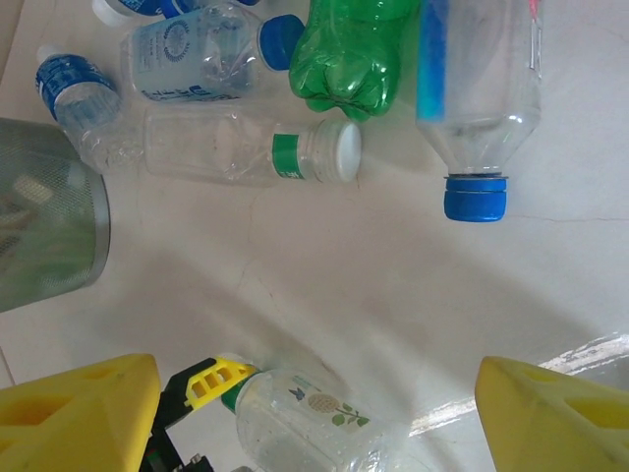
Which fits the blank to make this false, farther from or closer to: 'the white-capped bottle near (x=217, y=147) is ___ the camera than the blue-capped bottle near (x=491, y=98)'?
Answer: closer to
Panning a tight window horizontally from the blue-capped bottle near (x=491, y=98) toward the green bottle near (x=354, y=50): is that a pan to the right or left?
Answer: left
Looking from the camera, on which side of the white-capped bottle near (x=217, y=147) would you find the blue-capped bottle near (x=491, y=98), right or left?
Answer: right
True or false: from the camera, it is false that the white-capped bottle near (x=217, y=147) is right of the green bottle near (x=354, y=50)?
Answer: true
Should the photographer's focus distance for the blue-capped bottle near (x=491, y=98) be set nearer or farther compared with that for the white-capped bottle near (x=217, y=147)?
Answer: nearer
